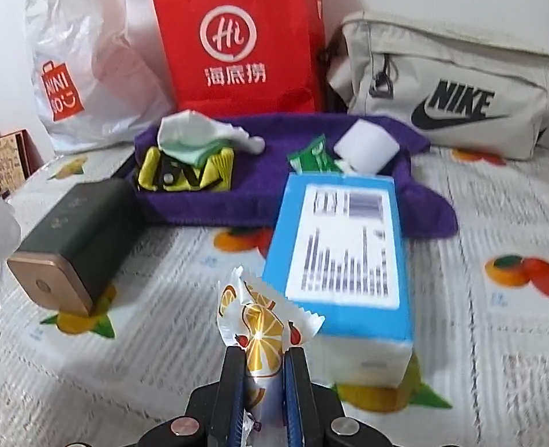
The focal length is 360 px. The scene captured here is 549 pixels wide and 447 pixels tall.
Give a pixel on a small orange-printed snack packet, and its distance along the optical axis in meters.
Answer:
(257, 321), 0.112 meters

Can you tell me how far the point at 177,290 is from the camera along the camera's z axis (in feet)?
0.931

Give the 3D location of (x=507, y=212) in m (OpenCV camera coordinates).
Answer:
(0.257, -0.020, 0.333)

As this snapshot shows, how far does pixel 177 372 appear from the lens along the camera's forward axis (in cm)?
21.8

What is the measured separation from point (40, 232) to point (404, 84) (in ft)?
1.486

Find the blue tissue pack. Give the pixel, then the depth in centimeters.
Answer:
[341,244], 22.1 centimeters

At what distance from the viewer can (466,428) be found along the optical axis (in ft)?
0.542

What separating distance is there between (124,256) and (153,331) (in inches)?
3.89

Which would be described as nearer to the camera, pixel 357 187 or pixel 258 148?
pixel 357 187

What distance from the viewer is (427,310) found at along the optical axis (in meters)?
0.242

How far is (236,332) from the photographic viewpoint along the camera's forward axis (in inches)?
4.74

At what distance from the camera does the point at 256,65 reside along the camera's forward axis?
47.6 centimetres

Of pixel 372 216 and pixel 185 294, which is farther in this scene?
pixel 185 294

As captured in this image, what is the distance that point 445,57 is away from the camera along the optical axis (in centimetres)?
39.7

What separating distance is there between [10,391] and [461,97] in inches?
23.00

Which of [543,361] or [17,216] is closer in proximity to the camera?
[543,361]

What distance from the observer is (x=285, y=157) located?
443mm

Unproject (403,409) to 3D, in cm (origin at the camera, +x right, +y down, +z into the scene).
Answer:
(8.0, 10.9, 18.3)

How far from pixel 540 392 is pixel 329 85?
491 millimetres
